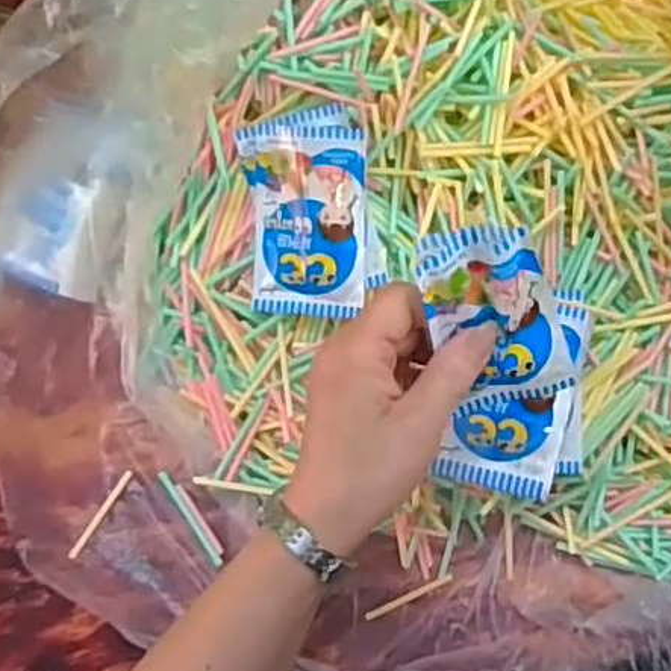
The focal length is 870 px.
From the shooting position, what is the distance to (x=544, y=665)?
465mm

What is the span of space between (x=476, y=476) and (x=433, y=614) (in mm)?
99

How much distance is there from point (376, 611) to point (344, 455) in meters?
0.199

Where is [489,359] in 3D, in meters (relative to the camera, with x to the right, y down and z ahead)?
(0.073, 0.011, 0.397)

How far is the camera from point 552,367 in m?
0.401

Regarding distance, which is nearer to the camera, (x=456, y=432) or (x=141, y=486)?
(x=456, y=432)

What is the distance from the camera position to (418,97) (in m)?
0.480

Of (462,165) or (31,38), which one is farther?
(462,165)

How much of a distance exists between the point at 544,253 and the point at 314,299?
0.441 ft

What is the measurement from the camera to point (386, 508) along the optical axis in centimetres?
37.2

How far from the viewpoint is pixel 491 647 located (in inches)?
19.85

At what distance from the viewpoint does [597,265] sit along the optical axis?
47.7cm

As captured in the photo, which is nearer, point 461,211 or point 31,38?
point 31,38

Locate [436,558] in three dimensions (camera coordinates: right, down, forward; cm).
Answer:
(6.3, 13.5, 51.9)

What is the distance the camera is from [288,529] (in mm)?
377

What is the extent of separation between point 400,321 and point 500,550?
20.1 cm

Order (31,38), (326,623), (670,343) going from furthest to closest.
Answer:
(326,623) > (670,343) > (31,38)

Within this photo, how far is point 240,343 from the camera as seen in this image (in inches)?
20.62

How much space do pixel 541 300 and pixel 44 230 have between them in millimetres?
310

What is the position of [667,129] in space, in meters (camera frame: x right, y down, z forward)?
(0.185, -0.114, 0.463)

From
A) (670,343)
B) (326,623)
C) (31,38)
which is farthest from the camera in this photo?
(326,623)

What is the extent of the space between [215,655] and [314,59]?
1.032 feet

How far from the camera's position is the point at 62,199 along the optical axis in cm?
54.1
